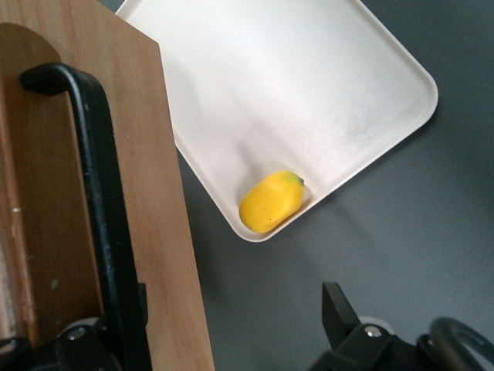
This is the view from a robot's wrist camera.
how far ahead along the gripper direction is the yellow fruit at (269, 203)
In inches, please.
~6.4 inches

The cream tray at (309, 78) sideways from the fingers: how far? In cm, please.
Right by 7.5 centimeters

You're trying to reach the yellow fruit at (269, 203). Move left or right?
Right

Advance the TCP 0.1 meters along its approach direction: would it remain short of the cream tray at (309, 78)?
Yes

